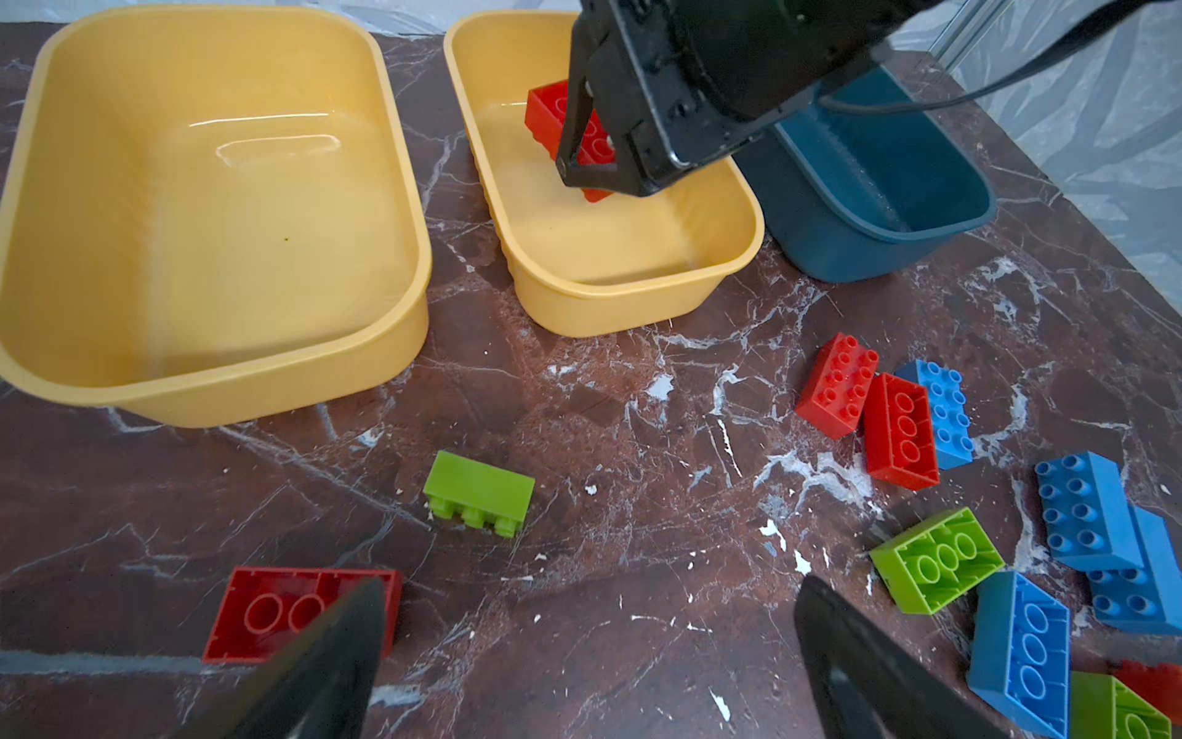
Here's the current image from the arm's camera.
**From the middle of the image, which direction, left or right, should a sideways sweep go so that it reaches the border having never met the red lego near (847,363)?**
Left

**Zoomed in at the top of this image and scrolling down, which of the red lego near (847,363) or the blue brick near (1019,670) comes into view first?**
The red lego

